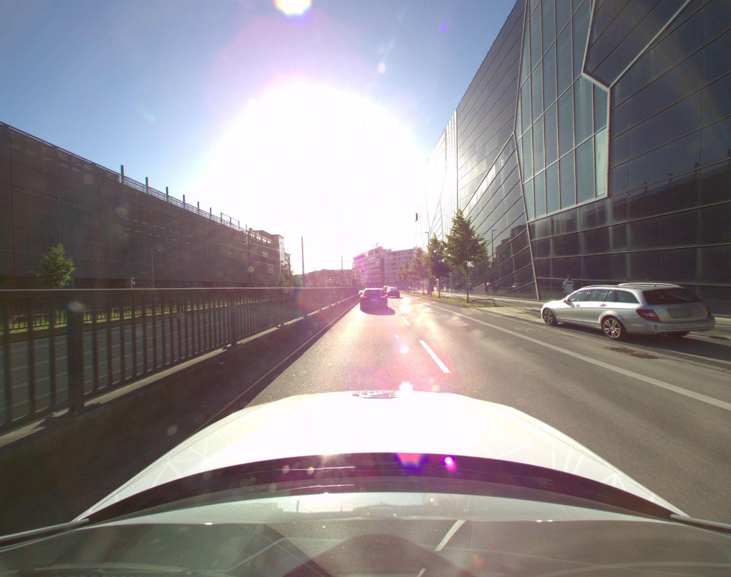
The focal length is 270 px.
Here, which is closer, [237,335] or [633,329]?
[237,335]

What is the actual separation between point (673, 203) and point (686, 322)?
7152 mm

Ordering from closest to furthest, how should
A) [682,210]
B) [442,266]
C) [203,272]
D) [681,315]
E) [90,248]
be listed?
1. [681,315]
2. [682,210]
3. [442,266]
4. [90,248]
5. [203,272]

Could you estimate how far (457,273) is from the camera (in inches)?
2028

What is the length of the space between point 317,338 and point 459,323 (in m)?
5.51

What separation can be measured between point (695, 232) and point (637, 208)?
254cm

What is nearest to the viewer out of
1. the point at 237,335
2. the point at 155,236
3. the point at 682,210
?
the point at 237,335

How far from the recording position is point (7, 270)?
33.9 meters

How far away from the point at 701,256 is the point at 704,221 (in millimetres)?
1197

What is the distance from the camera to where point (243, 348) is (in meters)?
4.66

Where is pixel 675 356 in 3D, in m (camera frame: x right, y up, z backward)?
(6.22, -1.41, -5.58)

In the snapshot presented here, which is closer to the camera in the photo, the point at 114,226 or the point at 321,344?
the point at 321,344

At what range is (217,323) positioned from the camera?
428 centimetres

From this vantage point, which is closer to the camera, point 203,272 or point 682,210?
point 682,210

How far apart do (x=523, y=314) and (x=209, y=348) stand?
496 inches

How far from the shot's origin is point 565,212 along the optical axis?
16.5m

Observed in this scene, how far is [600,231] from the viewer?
13952 mm

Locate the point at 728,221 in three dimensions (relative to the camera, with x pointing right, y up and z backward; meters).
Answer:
(11.66, 2.10, -8.90)

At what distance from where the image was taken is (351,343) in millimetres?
6934

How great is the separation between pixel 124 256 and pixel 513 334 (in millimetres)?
65510

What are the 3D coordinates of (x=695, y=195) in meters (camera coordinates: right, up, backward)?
(11.63, 3.23, -9.80)

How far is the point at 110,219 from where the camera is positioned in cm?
4717

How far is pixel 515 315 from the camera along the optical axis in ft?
40.7
